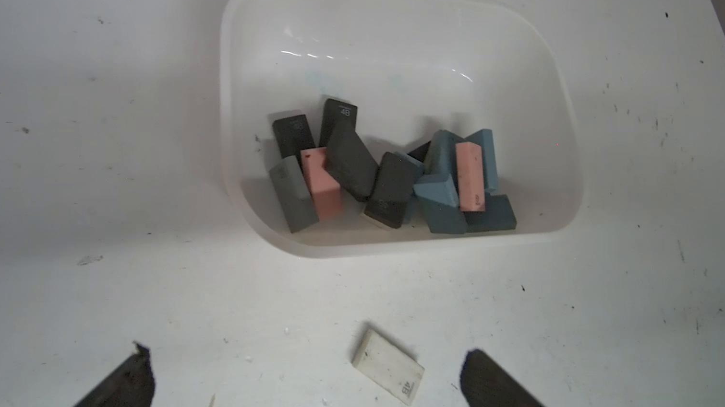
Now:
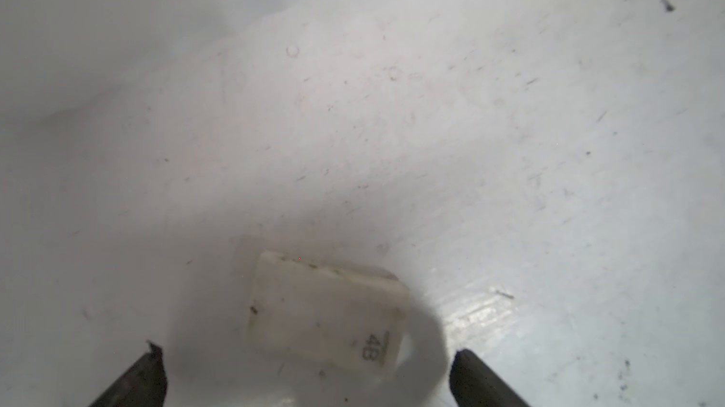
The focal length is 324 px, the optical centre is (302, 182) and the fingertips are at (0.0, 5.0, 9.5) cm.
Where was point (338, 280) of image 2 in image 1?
[399, 354]
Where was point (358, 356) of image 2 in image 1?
[400, 390]
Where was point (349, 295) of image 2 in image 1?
[402, 362]
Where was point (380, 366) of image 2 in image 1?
[407, 398]
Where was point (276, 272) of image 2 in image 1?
[379, 341]
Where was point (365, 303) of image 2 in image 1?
[407, 367]
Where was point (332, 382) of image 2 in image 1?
[380, 404]
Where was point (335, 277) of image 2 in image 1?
[398, 353]
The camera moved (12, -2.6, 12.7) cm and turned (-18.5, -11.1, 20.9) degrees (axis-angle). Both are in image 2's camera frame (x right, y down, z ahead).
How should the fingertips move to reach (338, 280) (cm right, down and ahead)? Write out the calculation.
Match in image 1: (399, 354)
Lens distortion: small
Without the rotation = (399, 354) rotated by (18.5, 11.1, -20.9) degrees = (497, 192)
Disparity in x = 497 - 338 = 159 px
Pixels from centre = 497 - 302 = 195 px
Depth = (focal length × move right - pixels from centre × move ahead) / disparity = (324 × 12 - 195 × 12.7) / 159 = (3888 - 2476.5) / 159 = 1411.5 / 159 = 8.9 cm
Right of the camera ≈ 1.0 cm
Down from the camera ≈ 2.5 cm
From the fingertips = (right, down, depth) - fingertips = (1.0, 2.5, 8.9) - (0.0, 5.0, 9.5) = (1.0, -2.5, -0.6) cm
Would the fingertips close on that exact spot? no
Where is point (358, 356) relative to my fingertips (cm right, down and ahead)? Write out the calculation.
Match in image 1: (400, 390)
Lens distortion: small
Without the rotation = (400, 390) rotated by (18.5, 11.1, -20.9) degrees = (505, 222)
Disparity in x = 505 - 358 = 147 px
Pixels from centre = 505 - 302 = 203 px
Depth = (focal length × move right - pixels from centre × move ahead) / disparity = (324 × 12 - 203 × 12.7) / 147 = (3888 - 2578.1) / 147 = 1309.9 / 147 = 8.9 cm
Right of the camera ≈ 1.5 cm
Down from the camera ≈ 4.5 cm
From the fingertips = (right, down, depth) - fingertips = (1.5, 4.5, 8.9) - (0.0, 5.0, 9.5) = (1.5, -0.5, -0.6) cm
Would the fingertips close on that exact spot? yes
